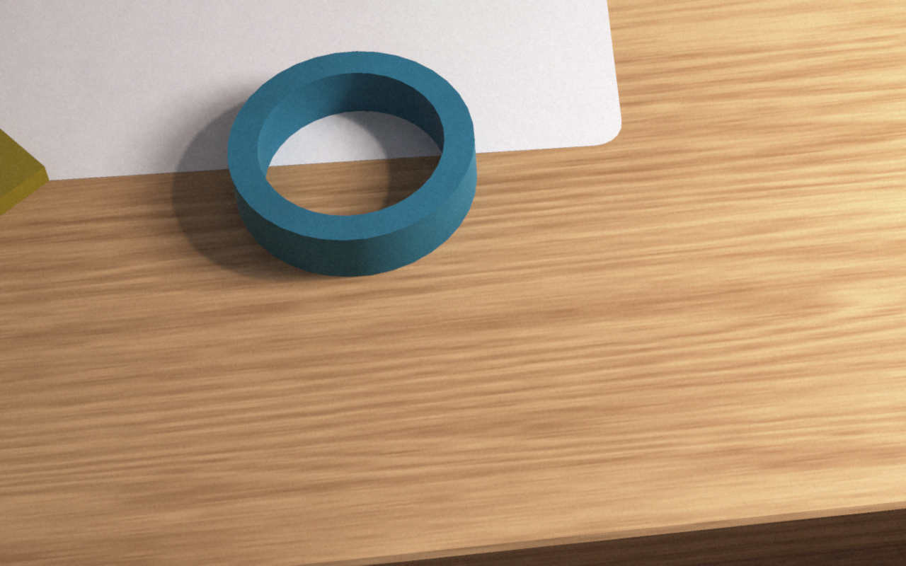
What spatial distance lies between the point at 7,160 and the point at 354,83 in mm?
148

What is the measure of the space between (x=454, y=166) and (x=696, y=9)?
0.496 ft

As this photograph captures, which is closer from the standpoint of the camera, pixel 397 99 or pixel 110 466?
pixel 110 466

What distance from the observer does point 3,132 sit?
827 mm

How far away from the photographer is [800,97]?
2.720ft

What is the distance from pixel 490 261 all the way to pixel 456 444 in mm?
87

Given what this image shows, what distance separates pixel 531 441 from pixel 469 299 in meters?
0.070

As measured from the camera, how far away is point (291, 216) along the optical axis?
2.537 feet

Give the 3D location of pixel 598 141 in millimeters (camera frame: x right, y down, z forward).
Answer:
(61, -59, 820)

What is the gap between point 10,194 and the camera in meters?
0.809

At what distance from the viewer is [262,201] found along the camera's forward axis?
778mm

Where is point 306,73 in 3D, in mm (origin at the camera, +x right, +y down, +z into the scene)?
(-61, -87, 818)

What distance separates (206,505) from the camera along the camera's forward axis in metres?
0.725

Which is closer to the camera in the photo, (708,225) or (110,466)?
(110,466)

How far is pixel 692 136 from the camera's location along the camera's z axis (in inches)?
32.26

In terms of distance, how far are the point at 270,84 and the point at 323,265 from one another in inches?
3.43

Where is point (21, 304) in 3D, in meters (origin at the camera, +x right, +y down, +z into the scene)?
(-0.172, 0.009, 0.784)

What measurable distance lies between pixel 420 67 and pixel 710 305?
15.9cm

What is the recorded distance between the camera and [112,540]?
0.718 m

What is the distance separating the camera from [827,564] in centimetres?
150.5
